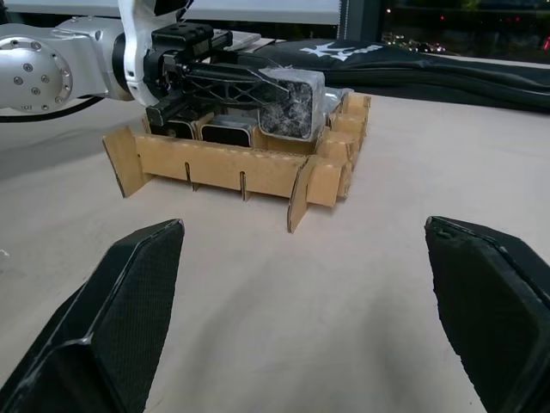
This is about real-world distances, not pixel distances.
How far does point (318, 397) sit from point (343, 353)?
0.023m

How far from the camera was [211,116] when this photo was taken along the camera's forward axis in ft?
0.873

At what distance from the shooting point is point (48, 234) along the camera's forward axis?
0.229 meters

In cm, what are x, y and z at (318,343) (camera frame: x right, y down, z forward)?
(2.2, 6.3, 15.6)

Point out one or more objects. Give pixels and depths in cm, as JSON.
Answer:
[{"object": "cardboard divider tray", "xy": [233, 168], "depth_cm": 24.6}]

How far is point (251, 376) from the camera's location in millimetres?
144

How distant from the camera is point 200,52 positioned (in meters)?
0.247

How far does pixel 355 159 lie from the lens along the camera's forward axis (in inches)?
11.36

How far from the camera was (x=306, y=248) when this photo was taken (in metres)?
0.209

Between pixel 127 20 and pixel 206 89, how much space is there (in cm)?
7.1

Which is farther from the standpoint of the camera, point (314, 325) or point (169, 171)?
point (169, 171)

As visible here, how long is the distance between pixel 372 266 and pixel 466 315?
11.8 cm

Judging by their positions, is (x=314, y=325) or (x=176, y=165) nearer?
(x=314, y=325)

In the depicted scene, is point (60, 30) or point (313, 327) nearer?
point (313, 327)

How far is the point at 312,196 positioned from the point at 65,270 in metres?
0.159

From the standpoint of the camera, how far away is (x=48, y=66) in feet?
0.820

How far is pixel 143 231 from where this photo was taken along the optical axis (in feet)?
0.280

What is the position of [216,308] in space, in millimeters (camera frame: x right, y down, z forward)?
(-27, 53, 174)
